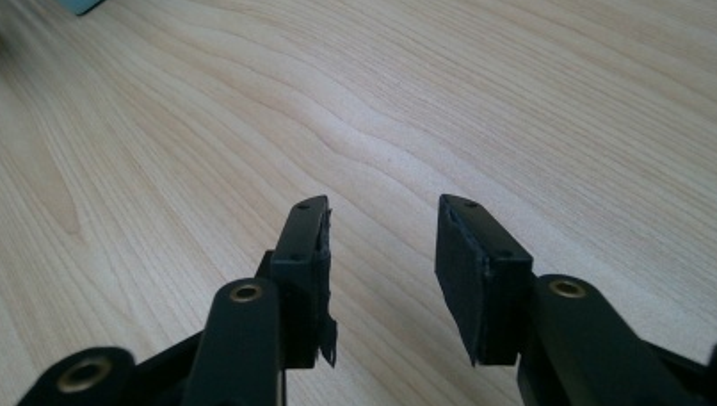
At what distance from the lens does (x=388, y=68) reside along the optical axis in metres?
0.19

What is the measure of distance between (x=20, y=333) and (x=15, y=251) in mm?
40

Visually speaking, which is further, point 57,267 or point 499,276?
point 57,267

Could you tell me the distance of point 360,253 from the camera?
0.495ft

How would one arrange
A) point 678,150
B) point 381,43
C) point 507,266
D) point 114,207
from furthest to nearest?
point 381,43, point 114,207, point 678,150, point 507,266

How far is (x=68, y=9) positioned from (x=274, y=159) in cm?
19.5

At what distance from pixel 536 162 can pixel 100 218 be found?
0.19m

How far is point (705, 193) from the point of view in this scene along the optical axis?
0.472ft

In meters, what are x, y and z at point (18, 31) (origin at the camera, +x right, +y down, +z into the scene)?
(-0.218, -0.110, 0.241)

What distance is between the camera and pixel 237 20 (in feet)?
0.71

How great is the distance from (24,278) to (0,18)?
19.8cm

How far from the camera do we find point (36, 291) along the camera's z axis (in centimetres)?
16.2

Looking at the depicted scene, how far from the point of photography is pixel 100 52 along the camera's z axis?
8.75 inches

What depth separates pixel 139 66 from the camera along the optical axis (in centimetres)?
21.2

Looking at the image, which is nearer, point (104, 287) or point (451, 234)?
point (451, 234)

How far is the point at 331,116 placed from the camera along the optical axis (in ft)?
0.59

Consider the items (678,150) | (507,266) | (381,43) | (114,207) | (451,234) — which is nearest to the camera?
(507,266)

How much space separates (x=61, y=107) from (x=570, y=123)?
10.11 inches

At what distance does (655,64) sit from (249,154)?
183 millimetres

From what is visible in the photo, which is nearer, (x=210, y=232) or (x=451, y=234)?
(x=451, y=234)

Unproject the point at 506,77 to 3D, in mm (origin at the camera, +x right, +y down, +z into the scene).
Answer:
(67, -57, 177)

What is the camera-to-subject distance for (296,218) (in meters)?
0.09

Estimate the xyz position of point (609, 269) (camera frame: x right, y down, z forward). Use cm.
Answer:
(8.8, 2.3, 13.7)
